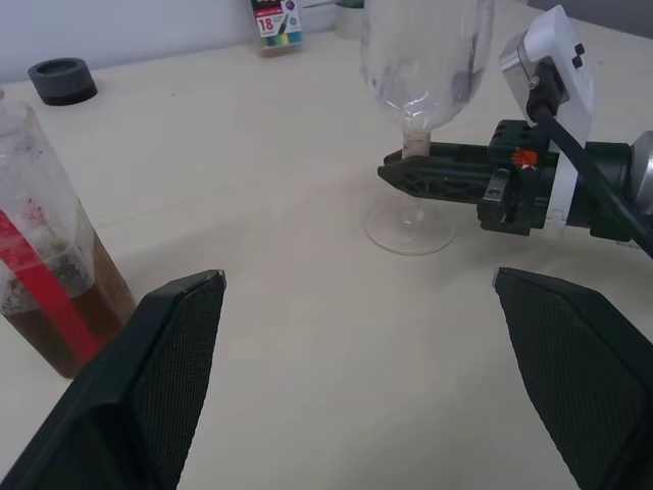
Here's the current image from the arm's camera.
Q1. If someone dragged the bottle to the cap at <62, 81>, would that drag bring the object closer to the camera or farther from it?
a) farther
b) closer
A1. a

Q2. For the cap at <62, 81> to reach the bottle, which vertical direction in the image does it need to move?
a) up
b) down
A2. b

Q3. In terms of width, is the cap at <62, 81> larger than 40mm?
a) No
b) Yes
A3. b

Q4. Which lateral direction should the cap at <62, 81> be displaced in so that it is horizontally centred in the frame, the camera remaining stationary?
a) right
b) left
A4. a

